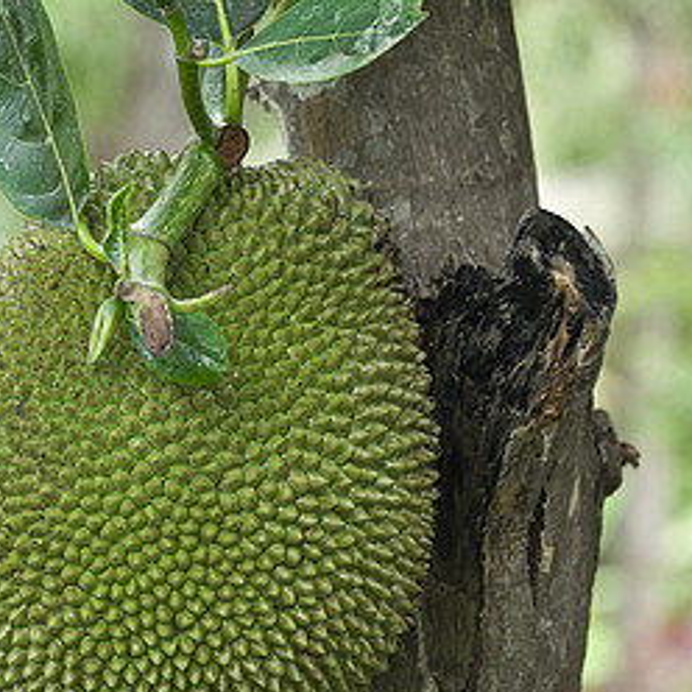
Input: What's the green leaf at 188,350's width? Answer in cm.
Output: 2.8 cm
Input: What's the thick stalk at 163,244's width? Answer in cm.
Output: 1.8 cm
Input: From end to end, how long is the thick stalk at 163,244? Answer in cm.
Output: 8.4 cm
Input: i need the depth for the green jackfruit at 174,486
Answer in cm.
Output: 81.8 cm
